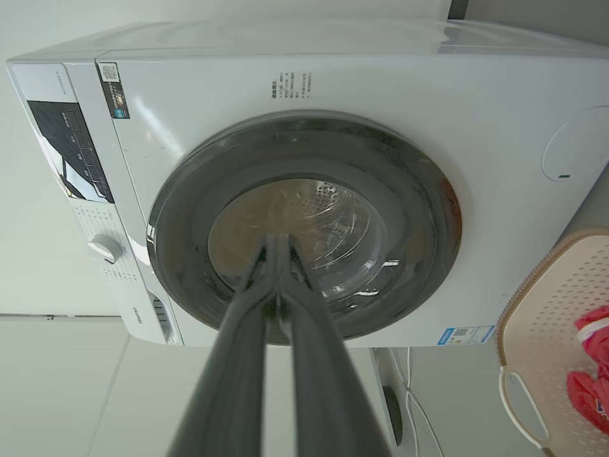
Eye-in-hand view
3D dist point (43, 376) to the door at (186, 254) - 49.5 in.
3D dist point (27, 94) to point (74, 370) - 51.2 in.
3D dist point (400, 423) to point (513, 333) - 39.9 in.
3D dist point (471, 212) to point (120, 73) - 20.6 in.
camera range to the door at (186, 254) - 19.0 in.
